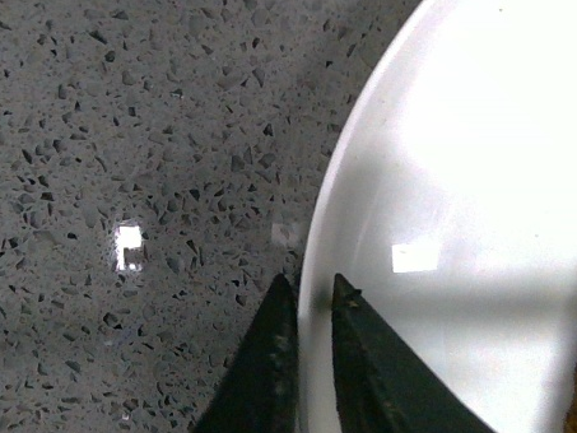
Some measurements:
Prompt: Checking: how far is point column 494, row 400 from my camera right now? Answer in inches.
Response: approx. 4.6 inches

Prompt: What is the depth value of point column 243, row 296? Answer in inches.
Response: approx. 4.0 inches

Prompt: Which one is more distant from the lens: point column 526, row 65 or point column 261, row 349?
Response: point column 526, row 65

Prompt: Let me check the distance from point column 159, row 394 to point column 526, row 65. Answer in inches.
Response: approx. 3.9 inches

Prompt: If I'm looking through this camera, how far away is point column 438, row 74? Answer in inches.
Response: approx. 3.8 inches

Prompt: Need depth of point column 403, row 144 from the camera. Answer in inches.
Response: approx. 3.9 inches

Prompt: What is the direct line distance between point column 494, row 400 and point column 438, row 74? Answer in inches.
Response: approx. 2.8 inches

